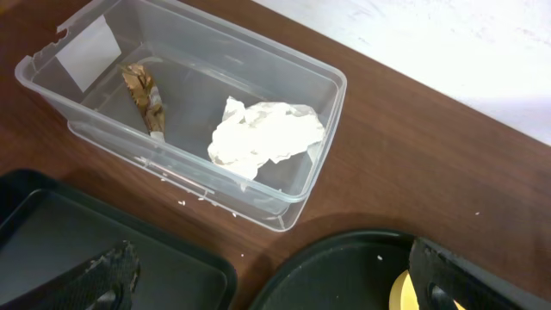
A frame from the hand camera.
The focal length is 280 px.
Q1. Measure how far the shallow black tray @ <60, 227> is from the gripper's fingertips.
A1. 32.4 centimetres

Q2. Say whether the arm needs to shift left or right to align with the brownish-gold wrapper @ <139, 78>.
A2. Left

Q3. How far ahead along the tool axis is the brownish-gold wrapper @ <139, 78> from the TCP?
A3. 32.4 centimetres

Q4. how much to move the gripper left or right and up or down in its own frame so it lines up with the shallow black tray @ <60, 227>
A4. Left by 24.0 centimetres, down by 13.6 centimetres

